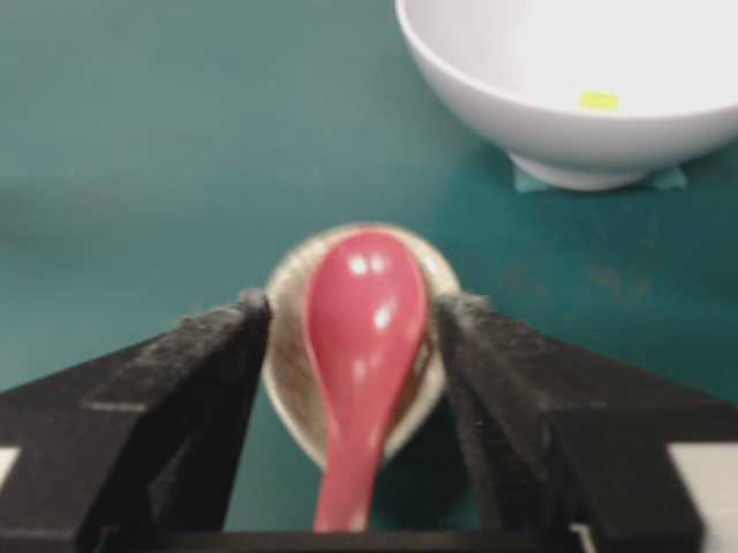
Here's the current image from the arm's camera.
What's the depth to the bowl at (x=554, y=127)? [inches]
roughly 9 inches

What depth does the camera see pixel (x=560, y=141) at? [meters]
roughly 0.25 meters

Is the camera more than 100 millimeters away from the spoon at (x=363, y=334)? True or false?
true

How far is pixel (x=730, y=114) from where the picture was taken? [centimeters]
roughly 24 centimeters

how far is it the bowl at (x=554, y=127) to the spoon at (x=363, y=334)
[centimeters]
roughly 9 centimeters

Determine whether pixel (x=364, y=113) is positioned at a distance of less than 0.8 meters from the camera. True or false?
true

